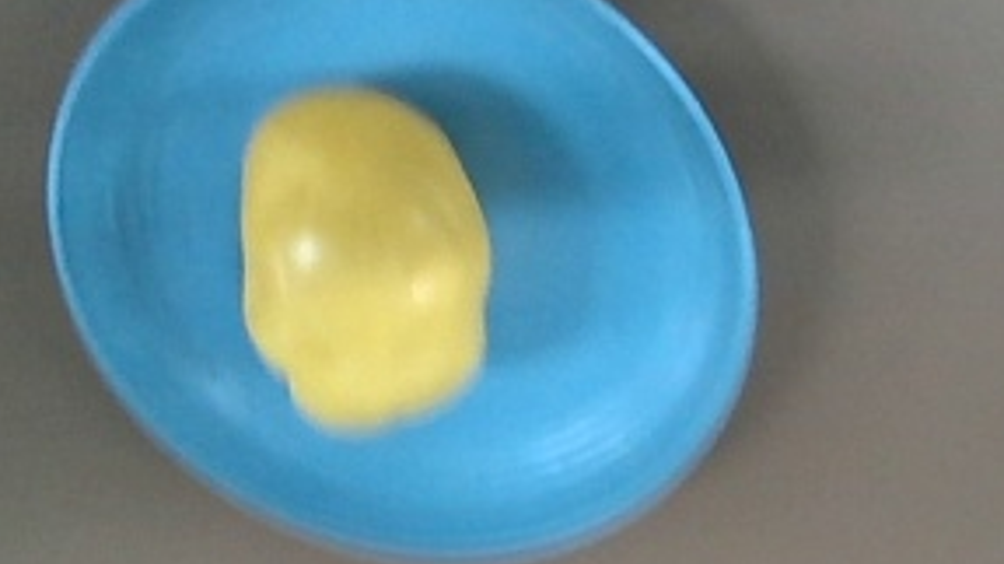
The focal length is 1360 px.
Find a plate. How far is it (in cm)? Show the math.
Location: (624, 306)
Opposite edges: (74, 73), (731, 402)
Apparent span = sqrt((731 - 74)**2 + (402 - 73)**2) = 735 px
True span ~ 20.4 cm
Depth = focal length * true span / apparent span = 1360 * 20.4 / 735 = 37.7 cm
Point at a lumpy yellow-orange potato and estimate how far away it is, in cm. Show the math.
Location: (365, 229)
Opposite edges: (367, 89), (367, 432)
Apparent span = 432 - 89 = 343 px
True span ~ 9.4 cm
Depth = focal length * true span / apparent span = 1360 * 9.4 / 343 = 37.3 cm
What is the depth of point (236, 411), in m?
0.418
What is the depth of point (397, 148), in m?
0.355
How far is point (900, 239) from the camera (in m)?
0.384
